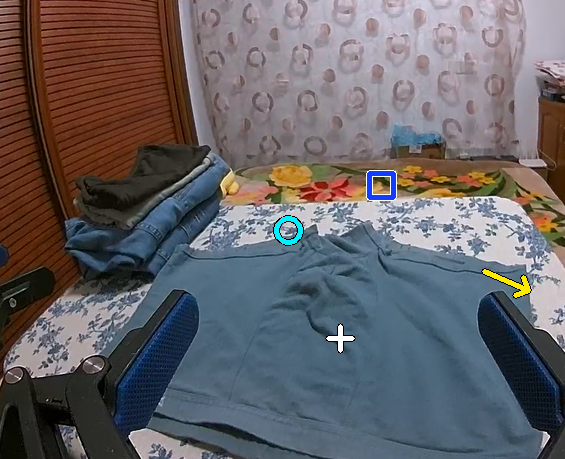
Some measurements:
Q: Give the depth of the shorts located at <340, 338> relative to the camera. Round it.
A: 29 centimeters
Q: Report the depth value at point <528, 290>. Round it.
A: 29 centimeters
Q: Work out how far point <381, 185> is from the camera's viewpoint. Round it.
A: 130 centimeters
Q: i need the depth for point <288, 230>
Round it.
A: 52 centimeters
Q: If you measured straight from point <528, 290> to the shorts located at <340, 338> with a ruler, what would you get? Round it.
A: 21 centimeters
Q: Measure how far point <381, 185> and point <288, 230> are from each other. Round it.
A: 88 centimeters
